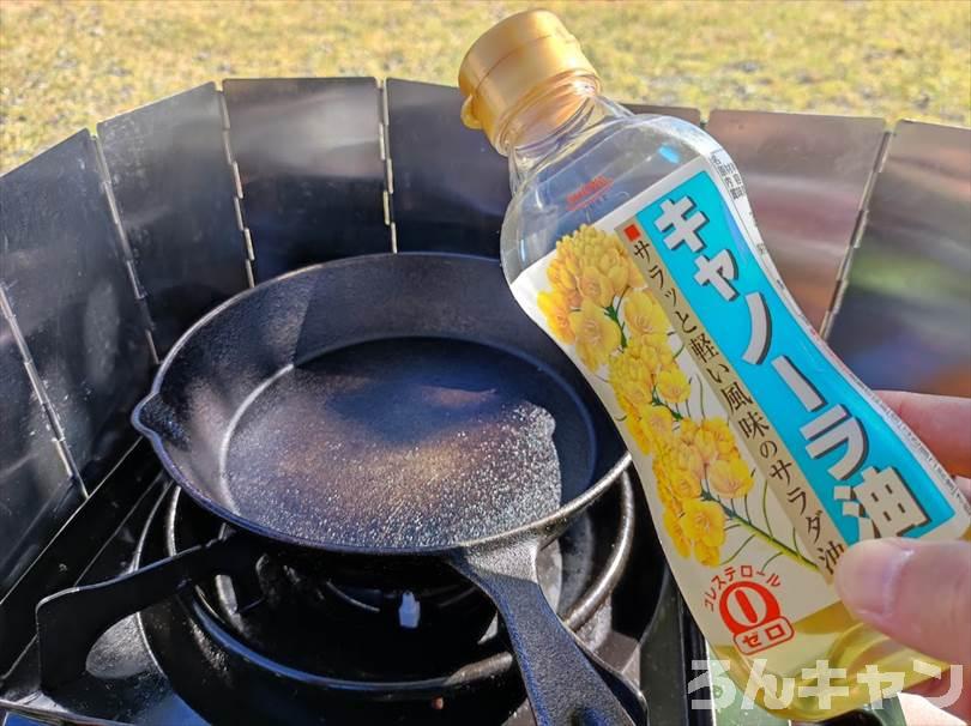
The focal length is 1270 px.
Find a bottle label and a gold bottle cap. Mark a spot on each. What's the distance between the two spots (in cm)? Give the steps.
Bottle label: at (731, 407), depth ≈ 32.6 cm
Gold bottle cap: at (518, 68), depth ≈ 33.4 cm
Gap across the image ≈ 10.4 cm
Depth gap = 33.4 - 32.6 = 0.8 cm
Distance = √(gap across the image² + depth gap²) = √(10.4² + 0.8²) = 10.4 cm
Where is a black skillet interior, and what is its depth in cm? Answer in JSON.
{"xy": [380, 407], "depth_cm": 48.9}
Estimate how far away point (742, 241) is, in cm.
33.2
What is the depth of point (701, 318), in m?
0.331
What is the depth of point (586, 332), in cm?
36.4
